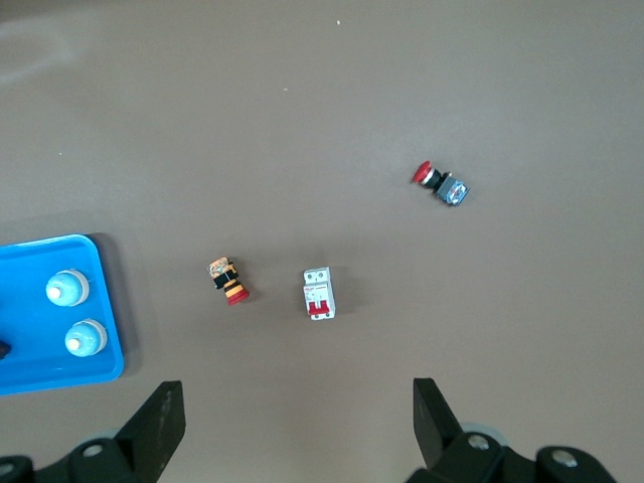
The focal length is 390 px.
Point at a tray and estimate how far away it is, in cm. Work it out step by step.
Pixel: (38, 362)
Opposite edges: (43, 240), (63, 387)
Size in the image = sqrt((63 - 43)^2 + (387 - 240)^2) = 148 px
Real size: about 26.4 cm
Distance from the camera = focal length * real size / size in the image = 390 * 26.4 / 148 = 69.6 cm
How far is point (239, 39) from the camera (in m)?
0.610
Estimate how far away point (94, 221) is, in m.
0.674
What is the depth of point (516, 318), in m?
0.622
